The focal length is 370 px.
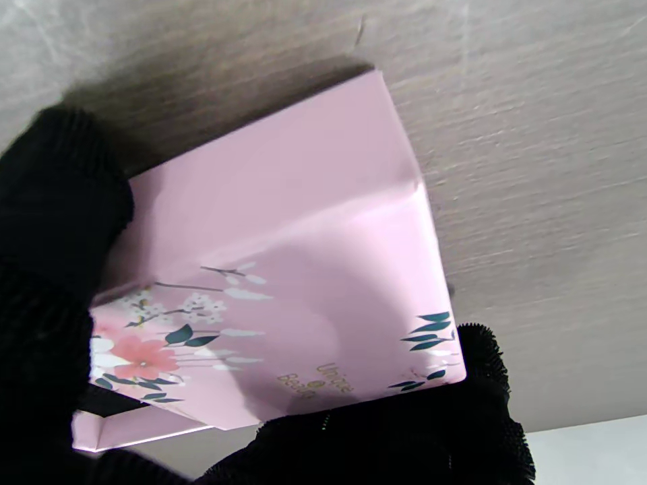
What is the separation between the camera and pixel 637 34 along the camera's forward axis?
0.231ft

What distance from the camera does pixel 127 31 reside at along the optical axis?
0.061 meters

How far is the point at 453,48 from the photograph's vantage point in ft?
0.227

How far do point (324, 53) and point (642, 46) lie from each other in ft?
0.200

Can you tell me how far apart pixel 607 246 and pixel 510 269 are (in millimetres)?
31

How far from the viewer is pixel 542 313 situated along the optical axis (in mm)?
158

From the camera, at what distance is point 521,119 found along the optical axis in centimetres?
8.2

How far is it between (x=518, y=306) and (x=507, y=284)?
21 millimetres

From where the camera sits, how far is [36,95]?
0.067 metres

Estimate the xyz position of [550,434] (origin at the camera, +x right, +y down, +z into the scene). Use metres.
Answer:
(0.224, 0.191, 0.360)

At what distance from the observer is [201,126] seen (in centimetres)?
7.6

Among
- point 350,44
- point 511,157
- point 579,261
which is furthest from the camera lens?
point 579,261

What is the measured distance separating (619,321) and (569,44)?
156 millimetres

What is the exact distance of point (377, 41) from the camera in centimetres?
6.7

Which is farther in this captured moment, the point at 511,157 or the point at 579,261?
the point at 579,261

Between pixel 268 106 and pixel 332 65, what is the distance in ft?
0.048

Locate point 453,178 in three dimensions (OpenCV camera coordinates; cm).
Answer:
(3.2, -1.6, 9.4)

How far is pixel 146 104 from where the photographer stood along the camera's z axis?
7.1 cm

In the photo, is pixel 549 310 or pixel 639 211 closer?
pixel 639 211

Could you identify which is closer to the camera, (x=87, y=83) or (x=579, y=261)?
(x=87, y=83)

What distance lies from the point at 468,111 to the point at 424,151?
0.012m

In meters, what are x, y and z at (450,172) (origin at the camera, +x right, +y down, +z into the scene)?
(0.031, -0.017, 0.092)

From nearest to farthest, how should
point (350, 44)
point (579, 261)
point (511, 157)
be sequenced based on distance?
point (350, 44), point (511, 157), point (579, 261)
